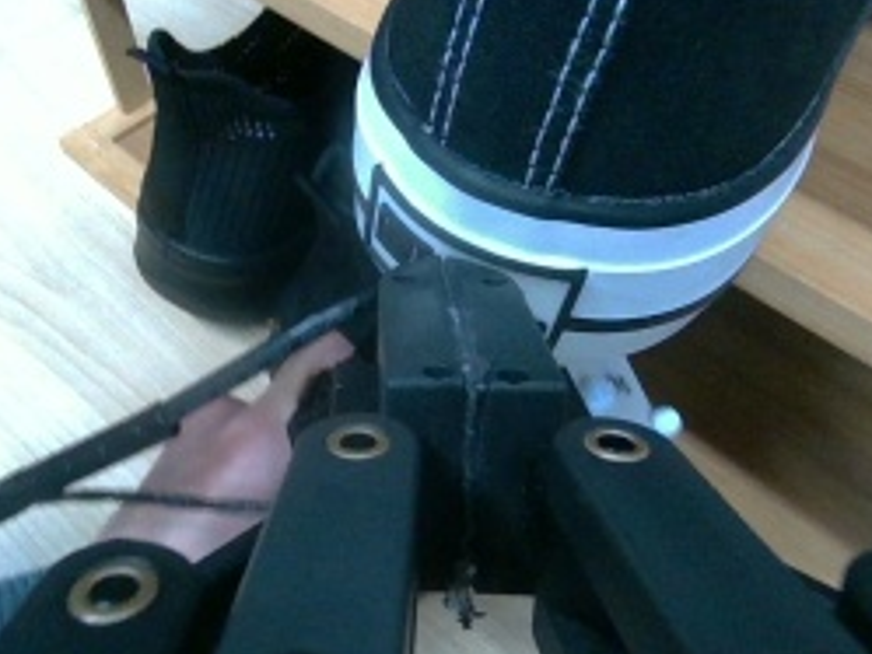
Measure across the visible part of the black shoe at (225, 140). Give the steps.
Physical span: about 12.4 cm
Edge pixels: (181, 306), (257, 22)
Apparent span = sqrt((257 - 181)^2 + (306 - 22)^2) = 294 px
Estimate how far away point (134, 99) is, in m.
0.414
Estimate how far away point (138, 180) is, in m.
0.390
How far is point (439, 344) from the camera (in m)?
0.088
